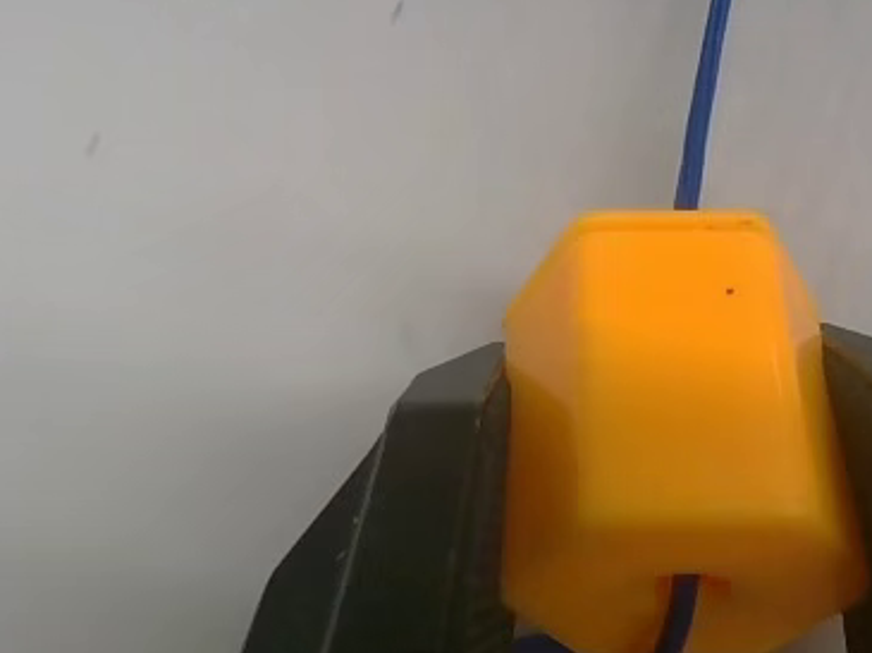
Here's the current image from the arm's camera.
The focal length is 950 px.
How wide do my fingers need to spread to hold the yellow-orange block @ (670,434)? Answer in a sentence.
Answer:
Edge to edge, the yellow-orange block @ (670,434) spans 2.8 cm.
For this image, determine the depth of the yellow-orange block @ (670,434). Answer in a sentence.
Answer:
By my estimate, the yellow-orange block @ (670,434) is 7.7 cm from the camera.
